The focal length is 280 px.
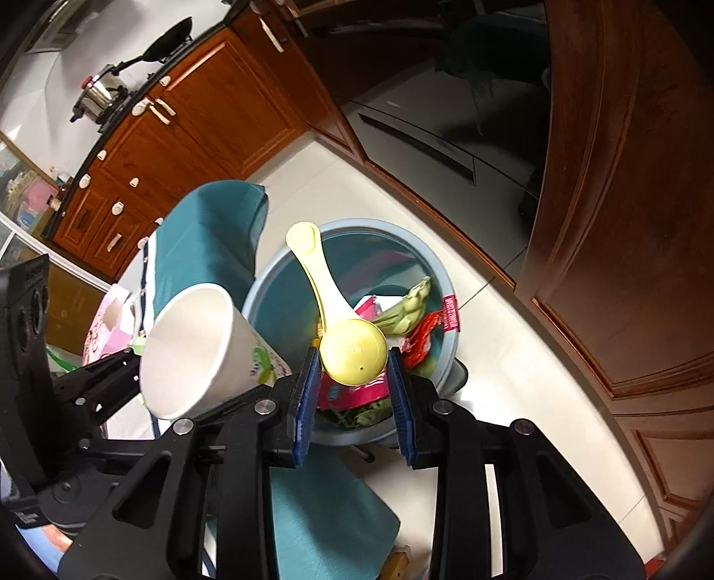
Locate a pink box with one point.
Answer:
(107, 326)

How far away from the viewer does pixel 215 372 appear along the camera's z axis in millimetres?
98

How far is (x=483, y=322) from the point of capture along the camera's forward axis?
23.43 inches

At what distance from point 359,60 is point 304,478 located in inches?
22.55

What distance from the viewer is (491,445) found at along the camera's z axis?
6.4 cm

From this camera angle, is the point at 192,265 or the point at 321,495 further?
the point at 192,265

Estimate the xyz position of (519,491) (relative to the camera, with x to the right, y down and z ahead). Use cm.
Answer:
(4.1, 5.0, 4.4)

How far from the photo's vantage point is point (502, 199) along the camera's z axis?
0.346m

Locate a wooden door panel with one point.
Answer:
(625, 223)

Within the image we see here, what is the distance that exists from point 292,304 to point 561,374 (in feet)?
1.926

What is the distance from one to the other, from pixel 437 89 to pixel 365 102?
0.260 m

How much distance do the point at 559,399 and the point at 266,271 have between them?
2.085 ft

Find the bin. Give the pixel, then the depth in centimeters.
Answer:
(263, 295), 31.4 centimeters

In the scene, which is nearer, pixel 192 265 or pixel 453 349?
pixel 453 349

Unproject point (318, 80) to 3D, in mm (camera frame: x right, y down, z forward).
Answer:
(-89, -533, 555)

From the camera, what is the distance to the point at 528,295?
1.483 ft

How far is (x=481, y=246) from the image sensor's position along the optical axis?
53.7cm

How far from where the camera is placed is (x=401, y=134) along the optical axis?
0.470 metres

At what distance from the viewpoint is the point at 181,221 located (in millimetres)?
382

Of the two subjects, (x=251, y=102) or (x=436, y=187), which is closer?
(x=436, y=187)

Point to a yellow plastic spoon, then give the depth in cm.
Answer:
[353,346], 11.4 cm
